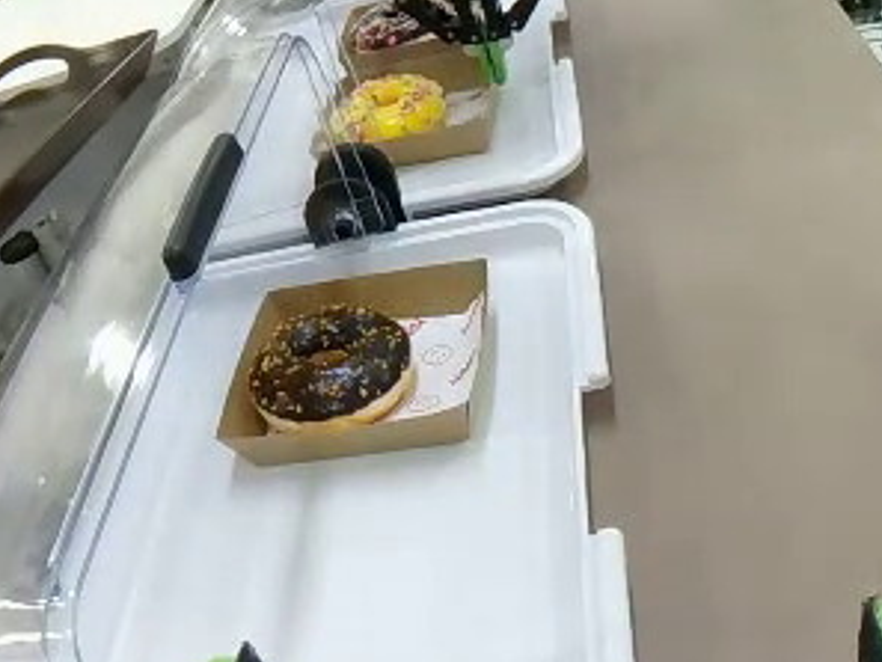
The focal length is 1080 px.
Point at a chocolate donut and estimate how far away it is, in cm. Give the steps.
Position in the image: (334, 366)
Opposite edges: (249, 371), (412, 362)
Size in pixels = √((412 − 249)² + (371 − 362)²) = 163 px
Real size ≈ 9.4 cm
Depth = focal length × real size / size in pixels = 1080 × 9.4 / 163 = 62.3 cm
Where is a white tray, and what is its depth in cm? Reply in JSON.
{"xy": [426, 601], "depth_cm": 48.3}
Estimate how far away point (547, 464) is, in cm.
52.9
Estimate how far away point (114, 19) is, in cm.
139.0
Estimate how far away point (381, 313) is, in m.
0.644
